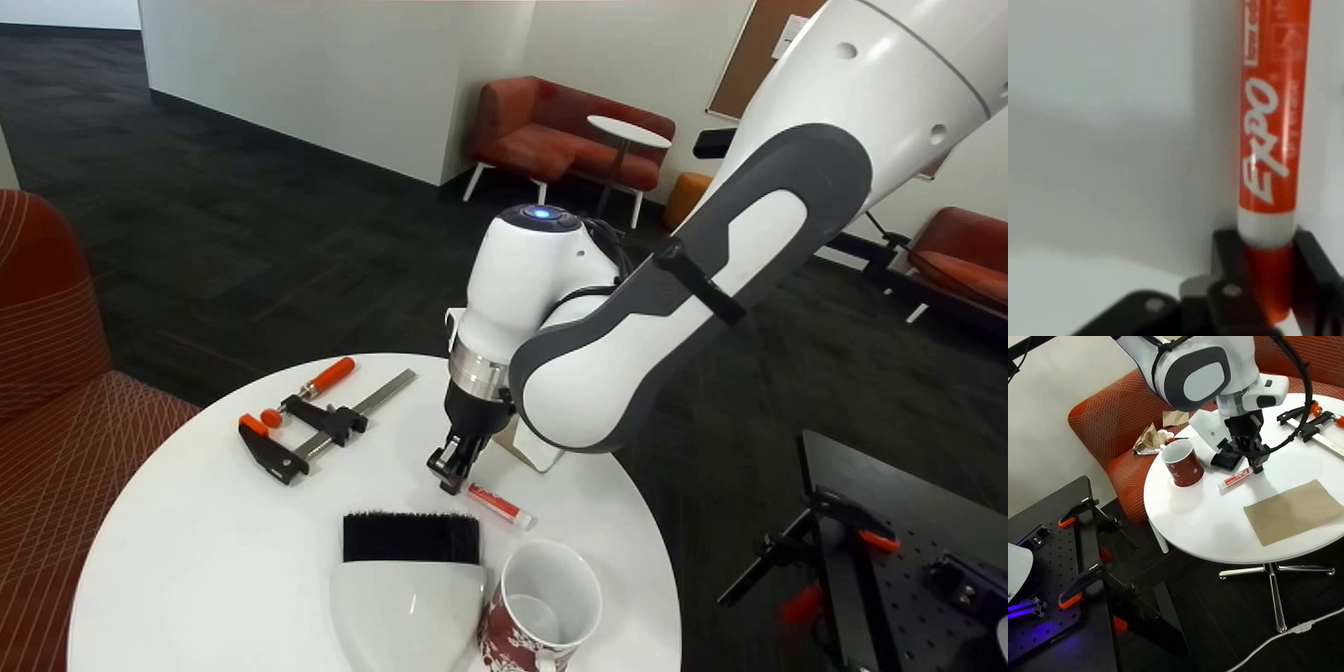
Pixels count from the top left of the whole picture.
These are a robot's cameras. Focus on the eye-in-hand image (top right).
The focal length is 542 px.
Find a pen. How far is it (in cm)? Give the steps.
Location: (1274, 88)
Opposite edges: (1240, 128), (1302, 132)
Size in pixels = sqrt((1302 - 1240)^2 + (132 - 128)^2) = 62 px
True size ≈ 1.6 cm
Depth = focal length * true size / size in pixels = 542 * 1.6 / 62 = 14.0 cm
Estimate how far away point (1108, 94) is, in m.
0.155
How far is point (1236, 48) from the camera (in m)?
0.150
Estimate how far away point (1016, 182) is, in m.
0.165
